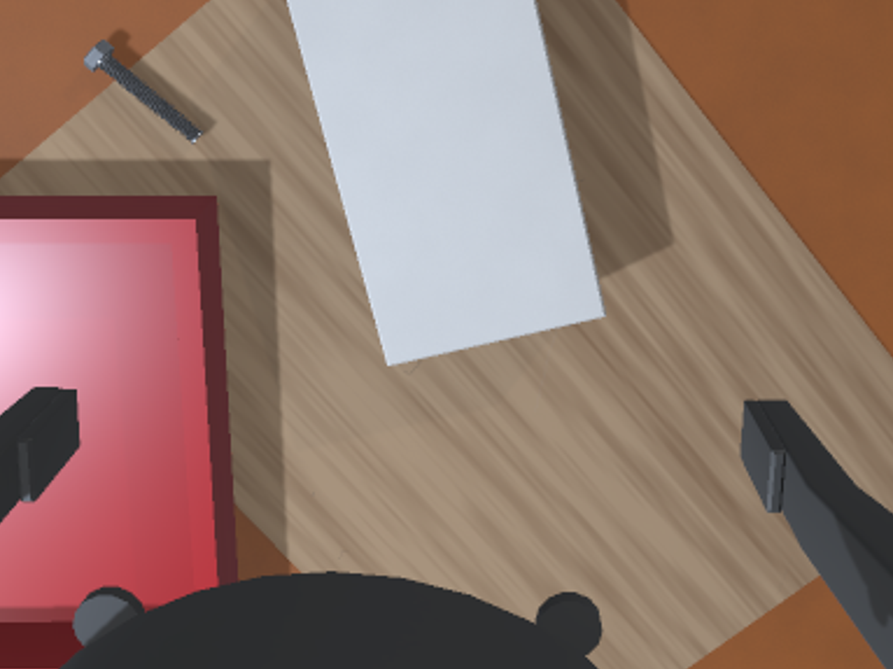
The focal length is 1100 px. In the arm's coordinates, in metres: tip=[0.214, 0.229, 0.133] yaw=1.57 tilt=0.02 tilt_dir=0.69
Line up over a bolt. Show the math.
Bolt: pixel (138, 89)
Where the gripper would land: (443, 172)
Gap right in the picture ≈ -0.098 m
Gap up in the picture ≈ 0.018 m
Picture right, in the arm's axes = (cos(yaw), sin(yaw)) = (cos(1.57), sin(1.57)) = (0.001, 1.000)
Picture up, in the arm's axes = (-sin(yaw), cos(yaw)) = (-1.000, 0.001)
Move = gap right × picture right + gap up × picture up = -0.098 × (0.001, 1.000) + 0.018 × (-1.000, 0.001) = (-0.018, -0.098) m
Goal = tip + move = (0.214, 0.229) + (-0.018, -0.098) = (0.196, 0.131) m
Distance to move = √((-0.018)² + (-0.098)²) = 0.100 m
Lined up to begin with (within 0.02 m)? 0.100 ≥ 0.02, so no
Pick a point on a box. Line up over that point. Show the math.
Box: pixel (446, 138)
Where the gripper would land: (443, 172)
Gap right in the picture ≈ 0.000 m
Gap up in the picture ≈ 0.010 m
Picture right, in the arm's axes = (cos(yaw), sin(yaw)) = (cos(1.57), sin(1.57)) = (0.001, 1.000)
Picture up, in the arm's axes = (-sin(yaw), cos(yaw)) = (-1.000, 0.001)
Move = gap right × picture right + gap up × picture up = 0.000 × (0.001, 1.000) + 0.010 × (-1.000, 0.001) = (-0.010, 0.000) m
Goal = tip + move = (0.214, 0.229) + (-0.010, 0.000) = (0.204, 0.229) m
Distance to move = √((-0.010)² + 0.000²) = 0.010 m
Lined up to begin with (within 0.02 m)? 0.010 < 0.02, so yes
